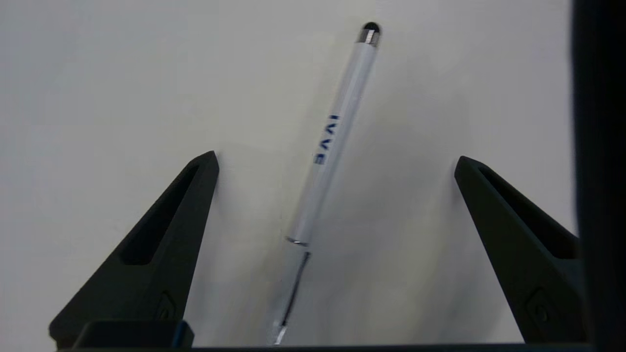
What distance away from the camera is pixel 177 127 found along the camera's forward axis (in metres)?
0.113

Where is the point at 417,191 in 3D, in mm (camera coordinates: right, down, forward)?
(38, 4, 120)

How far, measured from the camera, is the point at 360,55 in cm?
11.7

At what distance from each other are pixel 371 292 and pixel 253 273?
0.147ft

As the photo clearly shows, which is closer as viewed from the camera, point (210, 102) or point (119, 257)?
point (119, 257)

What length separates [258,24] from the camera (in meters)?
0.115

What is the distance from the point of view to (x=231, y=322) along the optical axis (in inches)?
4.53

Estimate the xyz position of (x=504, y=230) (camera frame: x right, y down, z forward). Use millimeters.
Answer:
(53, 14, 88)

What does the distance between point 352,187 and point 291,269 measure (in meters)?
0.038

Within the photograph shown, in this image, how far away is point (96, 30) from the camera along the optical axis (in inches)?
4.39

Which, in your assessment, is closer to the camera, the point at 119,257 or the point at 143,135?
the point at 119,257

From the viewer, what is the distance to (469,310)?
121 mm

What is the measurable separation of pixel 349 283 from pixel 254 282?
0.035 meters

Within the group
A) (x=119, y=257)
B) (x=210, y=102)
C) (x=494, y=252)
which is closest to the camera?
(x=119, y=257)

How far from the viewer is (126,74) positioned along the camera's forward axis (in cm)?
11.2

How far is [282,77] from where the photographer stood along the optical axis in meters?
0.116

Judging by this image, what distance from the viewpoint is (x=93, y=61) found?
0.111 metres

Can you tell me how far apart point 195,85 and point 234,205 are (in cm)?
4.6

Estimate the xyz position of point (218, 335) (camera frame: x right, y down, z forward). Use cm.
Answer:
(-3.6, 5.7, 11.5)

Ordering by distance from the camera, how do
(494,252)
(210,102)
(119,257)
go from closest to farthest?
(119,257) → (494,252) → (210,102)

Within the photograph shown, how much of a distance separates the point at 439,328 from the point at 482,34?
0.377ft

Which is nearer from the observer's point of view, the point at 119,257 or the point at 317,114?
the point at 119,257

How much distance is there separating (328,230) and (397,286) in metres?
0.034
